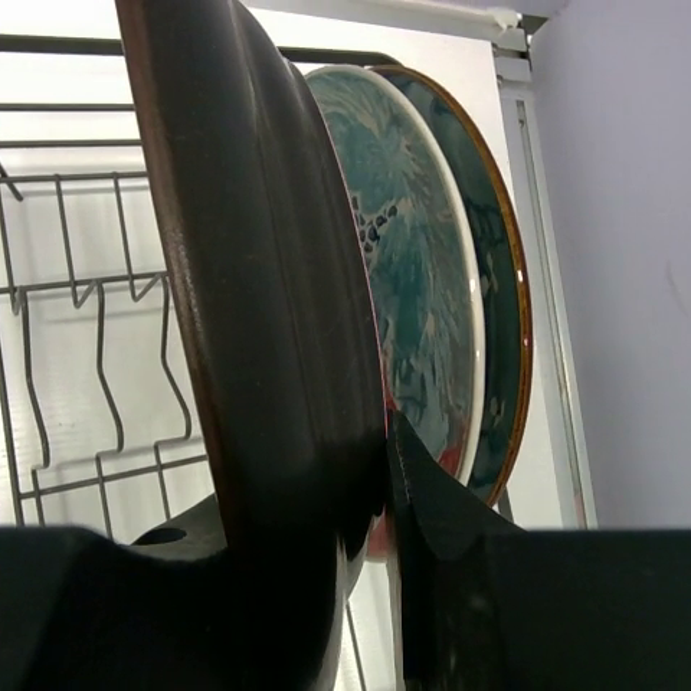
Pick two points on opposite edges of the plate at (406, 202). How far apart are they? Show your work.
Actual size ~ 14.8 cm
Opposite edges: (366, 70), (469, 475)
Size in the image = sqrt((469 - 366)**2 + (475 - 70)**2) = 418 px
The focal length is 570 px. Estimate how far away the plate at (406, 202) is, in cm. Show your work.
Depth = focal length * actual size / size in the image = 570 * 14.8 / 418 = 20.2 cm
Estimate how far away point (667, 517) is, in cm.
41.6
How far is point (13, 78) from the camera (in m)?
0.335
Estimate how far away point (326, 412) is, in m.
0.090
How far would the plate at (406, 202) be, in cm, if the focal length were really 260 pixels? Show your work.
Depth = focal length * actual size / size in the image = 260 * 14.8 / 418 = 9.2 cm
